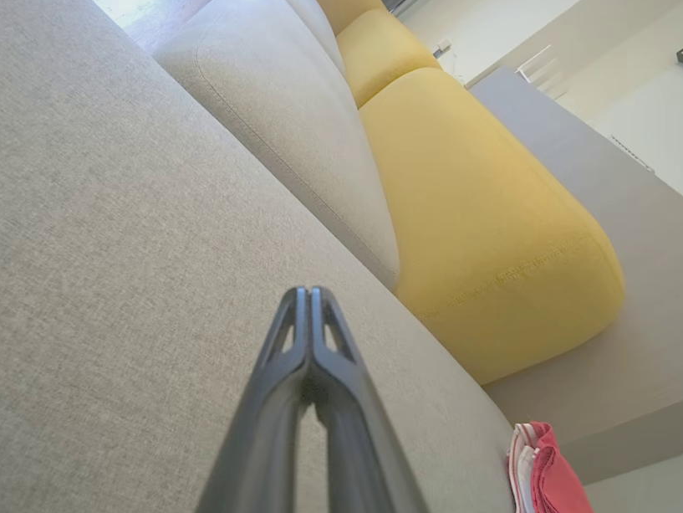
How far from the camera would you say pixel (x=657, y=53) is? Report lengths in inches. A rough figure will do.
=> 64 in
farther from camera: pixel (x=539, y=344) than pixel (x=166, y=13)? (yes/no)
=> no
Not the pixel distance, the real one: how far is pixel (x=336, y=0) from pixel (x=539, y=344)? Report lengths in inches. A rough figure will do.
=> 96 in
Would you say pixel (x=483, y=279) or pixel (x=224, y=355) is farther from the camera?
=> pixel (x=483, y=279)
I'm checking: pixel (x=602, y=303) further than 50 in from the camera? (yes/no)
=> no
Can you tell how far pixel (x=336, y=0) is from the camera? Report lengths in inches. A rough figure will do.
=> 98 in
